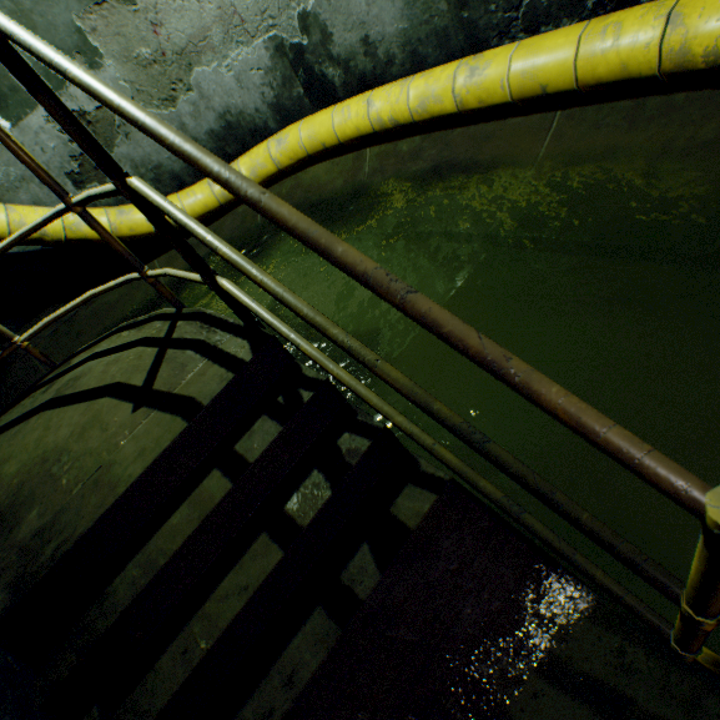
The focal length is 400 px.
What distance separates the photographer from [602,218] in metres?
2.45

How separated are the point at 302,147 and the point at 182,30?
1661 mm

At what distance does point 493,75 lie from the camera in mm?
2997

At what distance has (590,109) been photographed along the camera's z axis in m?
2.84

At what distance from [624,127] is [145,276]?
3.16 metres

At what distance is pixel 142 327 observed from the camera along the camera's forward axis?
241 centimetres

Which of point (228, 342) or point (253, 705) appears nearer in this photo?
point (253, 705)

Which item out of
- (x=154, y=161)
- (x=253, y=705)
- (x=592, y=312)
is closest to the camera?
(x=253, y=705)

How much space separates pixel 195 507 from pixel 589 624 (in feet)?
4.59

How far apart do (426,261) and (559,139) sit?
128 centimetres

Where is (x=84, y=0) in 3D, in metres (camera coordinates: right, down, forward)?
(-2.77, -3.61, 3.79)

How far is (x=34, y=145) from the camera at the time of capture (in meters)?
4.38

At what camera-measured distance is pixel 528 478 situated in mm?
948

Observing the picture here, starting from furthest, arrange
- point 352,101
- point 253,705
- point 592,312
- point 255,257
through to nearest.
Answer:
1. point 255,257
2. point 352,101
3. point 592,312
4. point 253,705

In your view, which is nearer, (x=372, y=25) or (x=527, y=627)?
(x=527, y=627)

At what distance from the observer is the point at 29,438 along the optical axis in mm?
2143

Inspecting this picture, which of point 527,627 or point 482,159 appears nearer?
point 527,627

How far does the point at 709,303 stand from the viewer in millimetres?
1979

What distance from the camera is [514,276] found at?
8.77 ft

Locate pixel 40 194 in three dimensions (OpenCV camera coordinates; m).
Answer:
(-3.86, -2.01, 4.62)

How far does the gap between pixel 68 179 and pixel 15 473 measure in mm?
4295

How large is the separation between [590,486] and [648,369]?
25.2 inches

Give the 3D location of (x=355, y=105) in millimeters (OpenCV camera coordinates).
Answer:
(-59, -2566, 3932)
